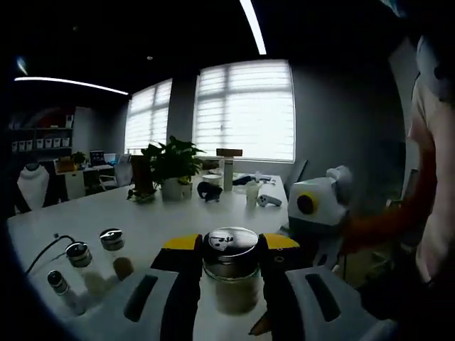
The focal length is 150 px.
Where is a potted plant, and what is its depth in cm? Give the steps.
Location: (174, 163)
Edges: (168, 142), (189, 194)
Apparent size = sqrt((189 - 168)**2 + (194 - 142)**2) = 56 px
Actual size ~ 32.5 cm
Depth = focal length * actual size / apparent size = 150 * 32.5 / 56 = 87.1 cm
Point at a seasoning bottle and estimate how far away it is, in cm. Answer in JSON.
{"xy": [122, 266], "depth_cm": 19.8}
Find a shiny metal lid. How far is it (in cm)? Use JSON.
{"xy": [114, 244], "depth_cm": 18.5}
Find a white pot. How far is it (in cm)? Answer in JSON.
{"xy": [171, 188], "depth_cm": 79.5}
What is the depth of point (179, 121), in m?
2.605
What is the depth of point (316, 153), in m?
1.886
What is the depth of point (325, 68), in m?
1.640
